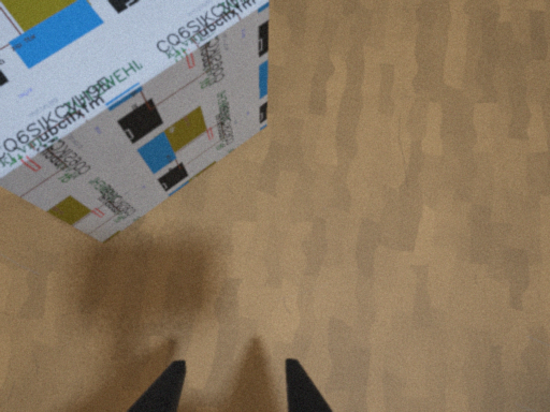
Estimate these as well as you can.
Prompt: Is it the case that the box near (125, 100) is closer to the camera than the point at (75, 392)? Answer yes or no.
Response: Yes

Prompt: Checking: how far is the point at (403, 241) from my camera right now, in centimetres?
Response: 20.3 centimetres, roughly.

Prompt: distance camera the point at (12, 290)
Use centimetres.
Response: It's 19.3 centimetres away.

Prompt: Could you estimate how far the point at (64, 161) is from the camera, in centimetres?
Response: Maybe 13.1 centimetres.

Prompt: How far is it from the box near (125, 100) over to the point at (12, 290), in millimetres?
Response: My estimate is 117 millimetres.

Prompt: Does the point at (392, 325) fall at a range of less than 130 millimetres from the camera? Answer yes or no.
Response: No

